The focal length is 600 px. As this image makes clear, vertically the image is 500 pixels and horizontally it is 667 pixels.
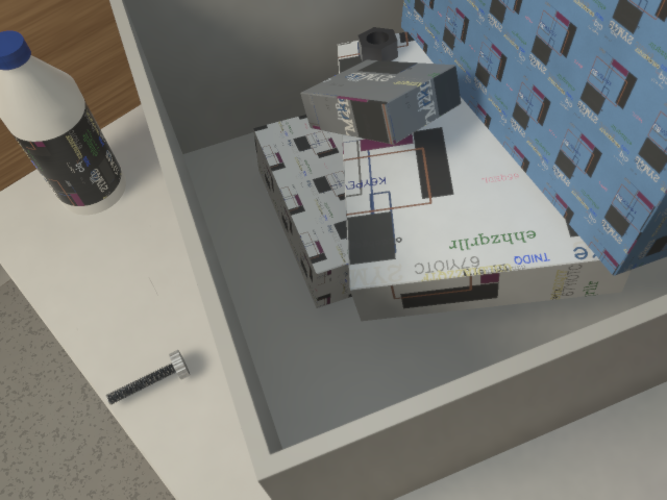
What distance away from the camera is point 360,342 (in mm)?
517

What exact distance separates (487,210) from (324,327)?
6.96 inches

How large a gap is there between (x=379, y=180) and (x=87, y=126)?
0.876 feet

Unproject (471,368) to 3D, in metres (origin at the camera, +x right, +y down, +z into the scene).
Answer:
(0.115, 0.098, 0.501)

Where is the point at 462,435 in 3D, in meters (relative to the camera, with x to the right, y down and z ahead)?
(0.074, 0.107, 0.346)

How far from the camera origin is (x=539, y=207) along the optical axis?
429mm

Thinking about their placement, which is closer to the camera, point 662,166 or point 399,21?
point 662,166

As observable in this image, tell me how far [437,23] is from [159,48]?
0.238m

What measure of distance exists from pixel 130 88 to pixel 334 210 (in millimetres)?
464

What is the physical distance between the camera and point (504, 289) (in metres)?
0.430

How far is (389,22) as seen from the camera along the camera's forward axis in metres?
0.595

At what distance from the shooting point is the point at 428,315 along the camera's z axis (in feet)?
1.731

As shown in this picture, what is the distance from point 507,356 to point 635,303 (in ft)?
0.417

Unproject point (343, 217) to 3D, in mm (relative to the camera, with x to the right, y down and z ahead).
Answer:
(8, -28, 508)

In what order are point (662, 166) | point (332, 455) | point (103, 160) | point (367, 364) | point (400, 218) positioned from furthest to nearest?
point (103, 160)
point (367, 364)
point (400, 218)
point (662, 166)
point (332, 455)

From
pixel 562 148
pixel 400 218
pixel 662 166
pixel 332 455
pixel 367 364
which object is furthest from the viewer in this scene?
pixel 367 364

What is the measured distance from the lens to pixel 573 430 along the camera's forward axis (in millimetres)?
474

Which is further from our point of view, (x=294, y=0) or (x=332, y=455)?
(x=294, y=0)

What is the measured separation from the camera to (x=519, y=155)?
44.5cm

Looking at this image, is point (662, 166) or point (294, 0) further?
point (294, 0)

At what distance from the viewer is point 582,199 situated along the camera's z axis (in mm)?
392

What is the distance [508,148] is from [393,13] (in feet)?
0.707

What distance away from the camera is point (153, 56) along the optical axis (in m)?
0.527
